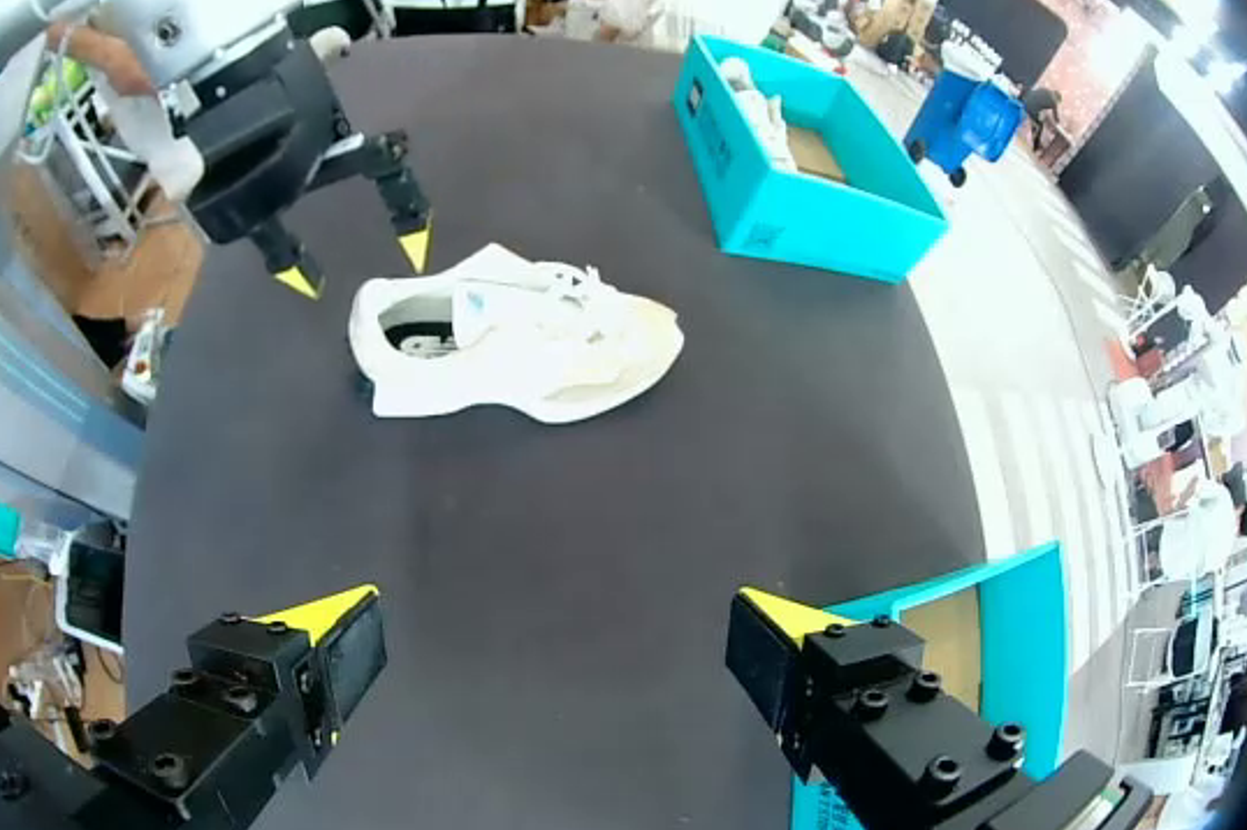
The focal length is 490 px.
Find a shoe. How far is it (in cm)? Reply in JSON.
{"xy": [515, 337], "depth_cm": 34.9}
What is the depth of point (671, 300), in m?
0.502
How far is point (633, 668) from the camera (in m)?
0.360
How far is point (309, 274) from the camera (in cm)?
32.4
